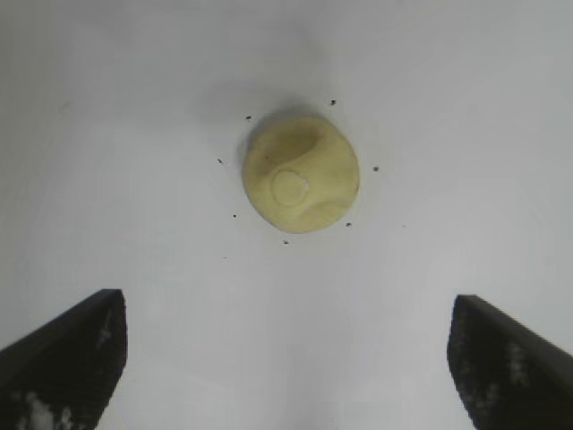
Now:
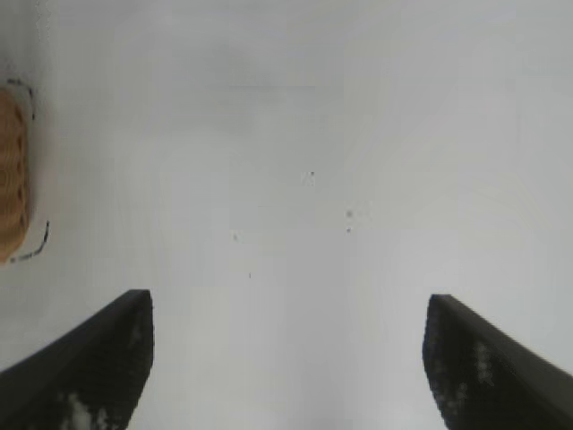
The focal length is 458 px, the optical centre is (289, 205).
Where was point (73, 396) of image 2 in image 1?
on the gripper
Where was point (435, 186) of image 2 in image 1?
[491, 158]
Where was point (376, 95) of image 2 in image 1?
[432, 19]
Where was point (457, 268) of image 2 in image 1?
[500, 268]
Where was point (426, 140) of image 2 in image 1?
[490, 92]
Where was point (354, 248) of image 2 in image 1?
[369, 228]
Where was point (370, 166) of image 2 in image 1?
[407, 119]
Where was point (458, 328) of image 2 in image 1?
on the gripper
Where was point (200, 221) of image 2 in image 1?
[167, 169]
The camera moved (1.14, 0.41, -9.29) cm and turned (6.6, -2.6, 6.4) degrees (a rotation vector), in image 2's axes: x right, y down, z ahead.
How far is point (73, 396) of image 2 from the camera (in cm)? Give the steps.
In image 1: it moves with the camera, so can't triangulate
Estimated depth ≈ 8.0 cm
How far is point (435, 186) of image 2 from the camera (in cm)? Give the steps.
In image 1: (491, 158)
Lens distortion: small
Corrected for the turn = (491, 158) rotated by (-6.6, 2.6, -6.4) degrees = (511, 187)
Shift in x = 511 - 435 = 76 px
Pixels from centre = 511 - 289 = 222 px
Depth = (focal length · move right - pixels from centre · move ahead) / shift = (458 · 1.14 - 222 · (-9.29)) / 76 = (522.12 - (-2062.38)) / 76 = 2584.5 / 76 = 34.0 cm
